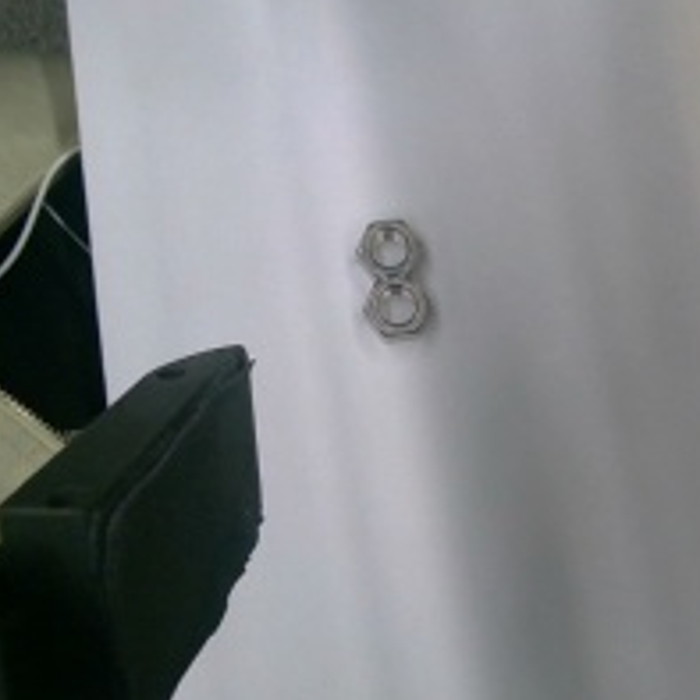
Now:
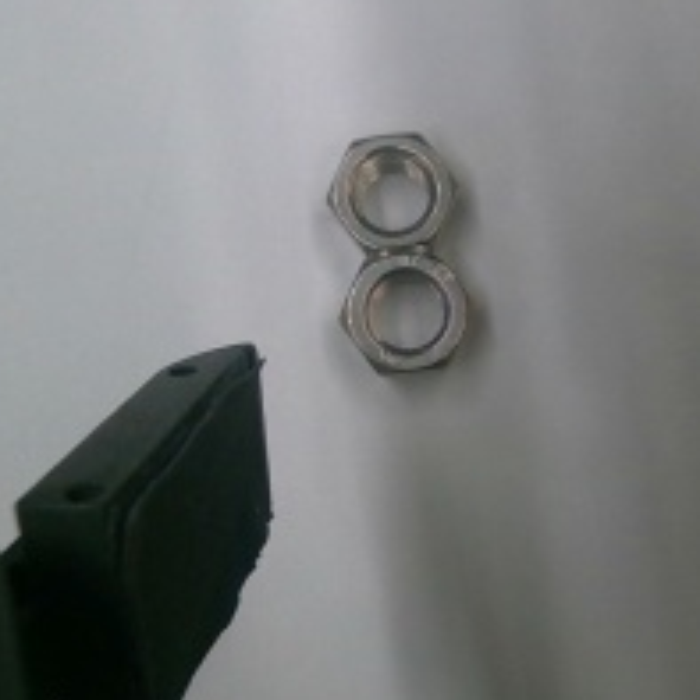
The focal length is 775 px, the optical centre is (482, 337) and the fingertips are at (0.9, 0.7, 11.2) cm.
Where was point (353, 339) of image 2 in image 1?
[369, 318]
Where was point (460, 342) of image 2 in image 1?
[424, 321]
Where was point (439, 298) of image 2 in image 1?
[412, 298]
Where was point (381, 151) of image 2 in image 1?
[385, 228]
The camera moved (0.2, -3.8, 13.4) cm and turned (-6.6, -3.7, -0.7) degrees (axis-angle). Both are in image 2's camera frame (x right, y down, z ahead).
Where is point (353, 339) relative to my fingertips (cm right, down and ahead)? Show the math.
Same point in image 1: (369, 318)
Lens distortion: small
Corrected for the turn = (369, 318) rotated by (6.6, 3.7, 0.7) degrees = (420, 227)
Shift in y = 227 - 339 = -112 px
Pixels from centre = 227 - 337 = -110 px
Depth = (focal length · move down - pixels from centre · move ahead) / shift = (775 · (-3.8) - (-110) · 13.4) / (-112) = (-2945 - (-1474)) / (-112) = -1471 / (-112) = 13.1 cm
Right of the camera = (x - centre x) · depth / focal length = (353 - 482) · 13.1 / 775 = -2.2 cm
Down from the camera = (y - centre y) · depth / focal length = (339 - 337) · 13.1 / 775 = 0.0 cm
From the fingertips = (right, down, depth) - fingertips = (-2.2, 0.0, 13.1) - (0.9, 0.7, 11.2) = (-3.1, -0.7, 1.9) cm
If I closed now, would that point be between the fingertips? no
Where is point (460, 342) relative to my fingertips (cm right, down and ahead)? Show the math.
Same point in image 1: (424, 321)
Lens distortion: small
Corrected for the turn = (424, 321) rotated by (6.6, 3.7, 0.7) degrees = (475, 231)
Shift in y = 231 - 342 = -111 px
Pixels from centre = 231 - 337 = -106 px
Depth = (focal length · move down - pixels from centre · move ahead) / shift = (775 · (-3.8) - (-106) · 13.4) / (-111) = (-2945 - (-1420.4)) / (-111) = -1524.6 / (-111) = 13.7 cm
Right of the camera = (x - centre x) · depth / focal length = (460 - 482) · 13.7 / 775 = -0.4 cm
Down from the camera = (y - centre y) · depth / focal length = (342 - 337) · 13.7 / 775 = 0.1 cm
From the fingertips = (right, down, depth) - fingertips = (-0.4, 0.1, 13.7) - (0.9, 0.7, 11.2) = (-1.3, -0.6, 2.5) cm
If I closed now, would that point be between the fingertips? no
